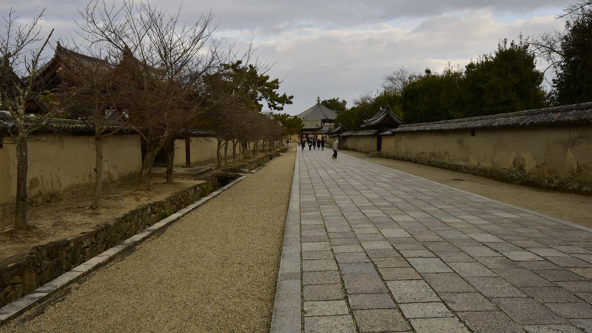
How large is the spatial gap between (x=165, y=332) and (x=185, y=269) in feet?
4.14

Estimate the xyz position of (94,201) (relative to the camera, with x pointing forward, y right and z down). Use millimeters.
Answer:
(6695, -4122, 715)

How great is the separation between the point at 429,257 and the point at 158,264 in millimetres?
3221

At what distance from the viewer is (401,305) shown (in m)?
2.71

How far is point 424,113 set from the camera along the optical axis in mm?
24656

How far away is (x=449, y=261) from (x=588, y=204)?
5.73m

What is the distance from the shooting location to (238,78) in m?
10.1

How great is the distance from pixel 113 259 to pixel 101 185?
3.08 m

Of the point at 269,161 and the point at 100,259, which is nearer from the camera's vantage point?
the point at 100,259

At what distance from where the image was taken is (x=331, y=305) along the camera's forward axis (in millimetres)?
2762

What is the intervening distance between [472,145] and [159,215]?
11.7 m

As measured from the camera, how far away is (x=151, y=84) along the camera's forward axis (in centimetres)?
761

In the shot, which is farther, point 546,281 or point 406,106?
point 406,106

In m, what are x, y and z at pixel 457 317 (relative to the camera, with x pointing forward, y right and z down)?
(2.52, 1.24, 1.16)

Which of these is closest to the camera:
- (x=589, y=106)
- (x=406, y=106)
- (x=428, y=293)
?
(x=428, y=293)

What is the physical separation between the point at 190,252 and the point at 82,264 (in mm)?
1278

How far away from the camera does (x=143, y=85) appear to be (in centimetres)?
777

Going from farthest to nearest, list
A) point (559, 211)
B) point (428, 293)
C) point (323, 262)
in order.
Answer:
point (559, 211) → point (323, 262) → point (428, 293)

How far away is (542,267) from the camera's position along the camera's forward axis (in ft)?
11.4

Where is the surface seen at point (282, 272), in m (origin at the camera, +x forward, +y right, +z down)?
(3.46, -0.15, 1.12)

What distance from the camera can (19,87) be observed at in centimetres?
480

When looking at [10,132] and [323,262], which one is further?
[10,132]

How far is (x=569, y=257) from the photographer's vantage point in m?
3.77
